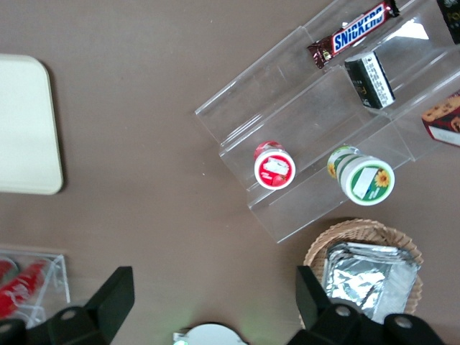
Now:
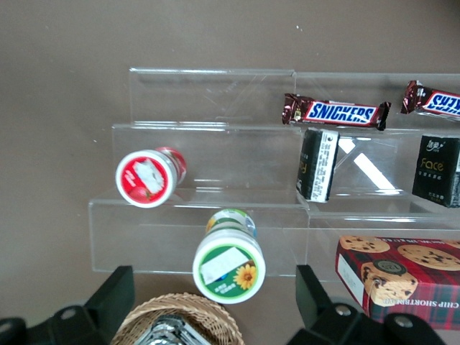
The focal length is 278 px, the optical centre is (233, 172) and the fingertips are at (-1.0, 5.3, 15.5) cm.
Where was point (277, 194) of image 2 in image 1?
[354, 119]
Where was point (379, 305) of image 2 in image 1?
out of view
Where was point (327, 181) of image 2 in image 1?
[386, 87]
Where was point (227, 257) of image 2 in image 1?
[364, 175]
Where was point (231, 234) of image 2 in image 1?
[356, 163]
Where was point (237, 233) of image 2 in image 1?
[359, 160]
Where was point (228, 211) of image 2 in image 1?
[336, 153]
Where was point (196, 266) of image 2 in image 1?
[349, 192]
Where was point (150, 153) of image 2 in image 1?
[267, 153]
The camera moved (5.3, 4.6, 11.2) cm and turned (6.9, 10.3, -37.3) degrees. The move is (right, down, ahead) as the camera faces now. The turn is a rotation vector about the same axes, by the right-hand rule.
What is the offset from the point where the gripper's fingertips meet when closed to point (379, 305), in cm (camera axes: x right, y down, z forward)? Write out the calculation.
In image 1: out of view, so can't triangulate
Depth ≈ 21.0 cm
Right of the camera ≈ 11.2 cm
Down from the camera ≈ 10.2 cm
From the fingertips = (right, down, depth) − fingertips = (11.2, 10.2, 21.0) − (-1.0, 5.3, 15.5) = (12.2, 4.9, 5.5) cm
If I closed now, would that point be between the fingertips? no
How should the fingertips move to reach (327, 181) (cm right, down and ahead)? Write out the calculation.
In image 1: (386, 87)
Lens distortion: small
Corrected for the turn = (386, 87) rotated by (-6.9, -10.3, 37.3) degrees = (336, 210)
Disparity in y = 210 − 181 = 29 px
Pixels from centre = 210 − 172 = 38 px
Depth = (focal length × move down − pixels from centre × move ahead) ÷ disparity = (278 × 4.6 − 38 × 11.2) ÷ 29 = (1278.8 − 425.6) ÷ 29 = 853.2 ÷ 29 = 29.4 cm
Right of the camera = (x − centre x) × depth ÷ focal length = (327 − 233) × 29.4 ÷ 278 = 9.9 cm
Down from the camera = (y − centre y) × depth ÷ focal length = (181 − 172) × 29.4 ÷ 278 = 1.0 cm
From the fingertips = (right, down, depth) − fingertips = (9.9, 1.0, 29.4) − (-1.0, 5.3, 15.5) = (10.9, -4.3, 13.9) cm
If I closed now, would that point be between the fingertips? no
